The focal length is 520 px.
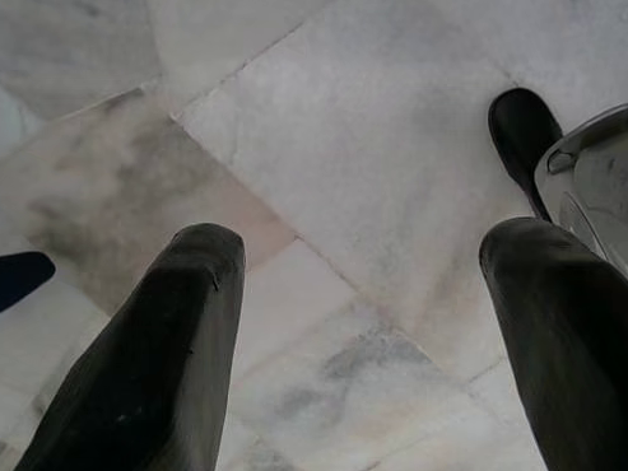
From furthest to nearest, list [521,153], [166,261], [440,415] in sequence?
[440,415], [521,153], [166,261]

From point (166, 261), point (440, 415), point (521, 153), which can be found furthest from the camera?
point (440, 415)

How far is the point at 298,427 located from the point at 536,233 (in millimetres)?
727

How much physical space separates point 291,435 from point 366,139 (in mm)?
445

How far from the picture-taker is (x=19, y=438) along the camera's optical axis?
2.956 ft

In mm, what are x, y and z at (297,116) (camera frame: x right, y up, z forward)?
(-20, 145, 624)

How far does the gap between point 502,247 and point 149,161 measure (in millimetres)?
650

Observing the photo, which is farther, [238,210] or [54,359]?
[54,359]

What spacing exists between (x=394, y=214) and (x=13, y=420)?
0.736 m

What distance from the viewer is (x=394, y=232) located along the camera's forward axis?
2.109ft

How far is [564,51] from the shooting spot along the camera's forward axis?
0.552 meters

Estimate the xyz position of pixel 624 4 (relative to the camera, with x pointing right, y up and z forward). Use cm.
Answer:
(33.5, 24.9, 53.1)

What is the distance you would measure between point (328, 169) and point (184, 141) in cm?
19.1

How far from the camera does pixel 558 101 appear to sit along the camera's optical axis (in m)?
0.566

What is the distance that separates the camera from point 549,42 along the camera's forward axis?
552 millimetres

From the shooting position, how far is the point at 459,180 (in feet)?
1.999

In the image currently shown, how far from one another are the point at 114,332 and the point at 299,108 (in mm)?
581

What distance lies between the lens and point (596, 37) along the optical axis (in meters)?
0.544

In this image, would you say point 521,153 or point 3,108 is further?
point 3,108

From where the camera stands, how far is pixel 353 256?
0.663 metres

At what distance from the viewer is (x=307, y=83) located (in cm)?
61.1

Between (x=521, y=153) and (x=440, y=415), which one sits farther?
(x=440, y=415)

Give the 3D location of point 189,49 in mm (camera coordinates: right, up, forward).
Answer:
(-153, 229, 627)
